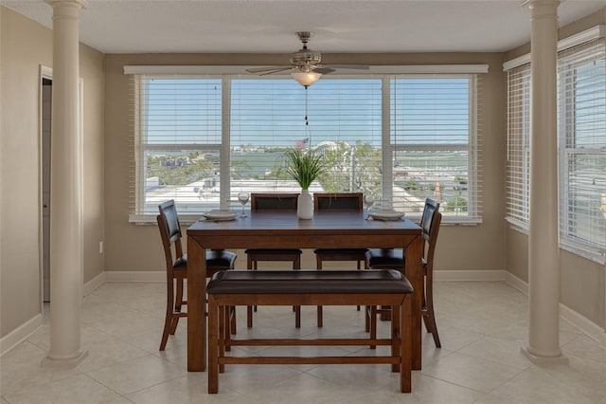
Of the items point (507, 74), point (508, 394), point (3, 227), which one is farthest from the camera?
point (507, 74)

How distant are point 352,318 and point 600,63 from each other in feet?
8.82

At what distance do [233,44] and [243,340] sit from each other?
3127 millimetres

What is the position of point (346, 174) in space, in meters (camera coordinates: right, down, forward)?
(0.46, -0.29, 6.00)

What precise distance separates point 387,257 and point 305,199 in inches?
30.9

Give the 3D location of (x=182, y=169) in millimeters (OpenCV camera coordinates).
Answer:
(-1273, -344, 5992)

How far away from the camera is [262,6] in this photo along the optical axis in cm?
404

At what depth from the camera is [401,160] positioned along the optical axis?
237 inches

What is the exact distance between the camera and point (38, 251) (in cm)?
439

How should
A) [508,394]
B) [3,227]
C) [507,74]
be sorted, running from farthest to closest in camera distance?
[507,74] → [3,227] → [508,394]

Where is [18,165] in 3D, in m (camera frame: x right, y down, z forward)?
(-2.04, -0.26, 4.08)

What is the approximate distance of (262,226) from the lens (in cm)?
359

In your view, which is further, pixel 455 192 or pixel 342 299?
pixel 455 192

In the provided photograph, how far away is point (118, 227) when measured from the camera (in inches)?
235

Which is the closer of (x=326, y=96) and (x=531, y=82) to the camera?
(x=531, y=82)

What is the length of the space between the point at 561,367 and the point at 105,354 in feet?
9.64

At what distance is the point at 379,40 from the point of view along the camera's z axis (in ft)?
17.2

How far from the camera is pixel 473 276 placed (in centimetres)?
600

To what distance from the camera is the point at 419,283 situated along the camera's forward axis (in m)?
3.55

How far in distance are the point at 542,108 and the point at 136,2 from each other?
9.15 ft

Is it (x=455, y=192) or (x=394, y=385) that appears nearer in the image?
(x=394, y=385)

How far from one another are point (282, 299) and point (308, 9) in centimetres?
215

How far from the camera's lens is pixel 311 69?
4.43m
